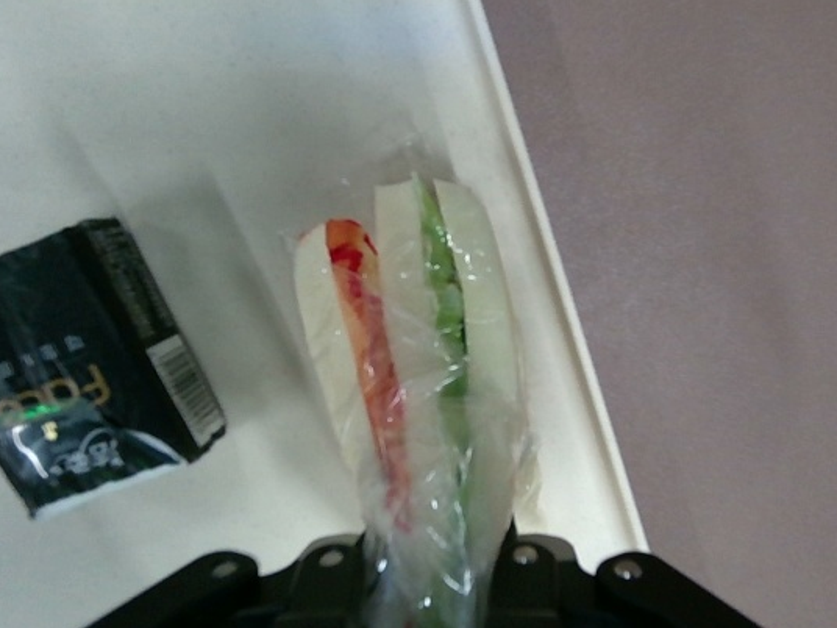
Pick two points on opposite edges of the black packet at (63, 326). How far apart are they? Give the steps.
Actual size ≈ 6.8 cm
Edges: (31, 244), (125, 479)
Apparent size = sqrt((125 - 31)^2 + (479 - 244)^2) = 253 px
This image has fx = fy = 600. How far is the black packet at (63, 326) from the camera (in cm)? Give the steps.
Distance = focal length * actual size / apparent size = 600 * 6.8 / 253 = 16.1 cm
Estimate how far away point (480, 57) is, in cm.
17.6
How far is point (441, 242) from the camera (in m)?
0.16
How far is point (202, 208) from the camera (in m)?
0.18
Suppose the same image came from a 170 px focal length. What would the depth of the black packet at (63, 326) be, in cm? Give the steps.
Distance = focal length * actual size / apparent size = 170 * 6.8 / 253 = 4.6 cm
